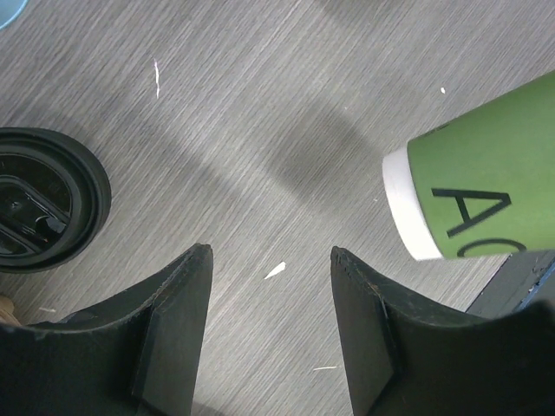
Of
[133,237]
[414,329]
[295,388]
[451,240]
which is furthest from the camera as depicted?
[295,388]

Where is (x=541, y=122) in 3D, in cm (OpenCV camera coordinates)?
(9.6, -3.2, 12.2)

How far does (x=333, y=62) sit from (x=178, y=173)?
0.15 m

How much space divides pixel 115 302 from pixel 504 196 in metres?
0.14

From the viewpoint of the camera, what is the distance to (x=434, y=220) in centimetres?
15.3

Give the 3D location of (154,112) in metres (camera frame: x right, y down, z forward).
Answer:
(-0.088, -0.069, 0.241)

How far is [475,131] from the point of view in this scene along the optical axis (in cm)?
13.9

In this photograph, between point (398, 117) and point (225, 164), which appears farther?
point (398, 117)

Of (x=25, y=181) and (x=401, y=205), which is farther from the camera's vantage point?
(x=25, y=181)

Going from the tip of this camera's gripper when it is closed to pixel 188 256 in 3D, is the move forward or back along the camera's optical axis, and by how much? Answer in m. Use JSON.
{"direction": "back", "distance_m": 0.024}

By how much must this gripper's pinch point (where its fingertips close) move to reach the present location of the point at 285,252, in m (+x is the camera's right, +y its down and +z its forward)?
(0.010, 0.018, 0.142)

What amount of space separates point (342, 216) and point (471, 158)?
16.4 cm

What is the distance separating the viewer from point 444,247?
0.16 meters

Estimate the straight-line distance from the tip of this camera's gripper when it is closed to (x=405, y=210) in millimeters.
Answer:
67

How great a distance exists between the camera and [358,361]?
101 millimetres

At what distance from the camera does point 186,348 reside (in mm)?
104

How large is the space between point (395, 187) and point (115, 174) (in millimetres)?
191

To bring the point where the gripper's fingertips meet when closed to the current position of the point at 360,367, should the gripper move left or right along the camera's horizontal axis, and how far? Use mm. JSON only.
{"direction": "right", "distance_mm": 27}

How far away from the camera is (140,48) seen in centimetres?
23.0

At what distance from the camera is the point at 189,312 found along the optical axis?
0.11m

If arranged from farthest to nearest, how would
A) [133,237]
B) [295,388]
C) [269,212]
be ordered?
[295,388] > [269,212] > [133,237]

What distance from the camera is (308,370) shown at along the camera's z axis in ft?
1.06

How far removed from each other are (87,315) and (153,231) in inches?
7.53

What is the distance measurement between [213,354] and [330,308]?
11.2cm

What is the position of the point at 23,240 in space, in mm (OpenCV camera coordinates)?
(-149, 18, 197)

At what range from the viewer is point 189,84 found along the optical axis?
0.798 feet

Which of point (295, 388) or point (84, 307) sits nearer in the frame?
point (84, 307)
